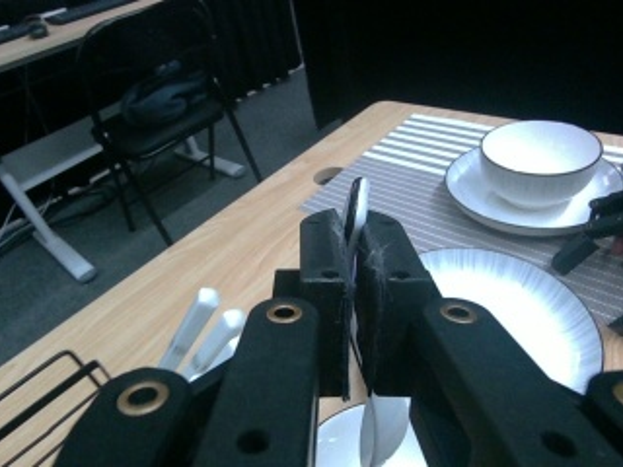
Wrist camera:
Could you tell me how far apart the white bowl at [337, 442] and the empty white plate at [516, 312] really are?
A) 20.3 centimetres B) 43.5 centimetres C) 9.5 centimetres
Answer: A
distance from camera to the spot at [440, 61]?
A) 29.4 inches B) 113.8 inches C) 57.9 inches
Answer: C
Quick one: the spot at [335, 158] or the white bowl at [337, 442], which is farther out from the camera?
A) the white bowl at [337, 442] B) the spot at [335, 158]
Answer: B
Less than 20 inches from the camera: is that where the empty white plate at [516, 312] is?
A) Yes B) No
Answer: A
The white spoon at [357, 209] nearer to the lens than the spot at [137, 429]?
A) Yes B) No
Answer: B
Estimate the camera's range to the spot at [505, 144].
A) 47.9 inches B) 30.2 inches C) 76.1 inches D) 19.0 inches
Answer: D
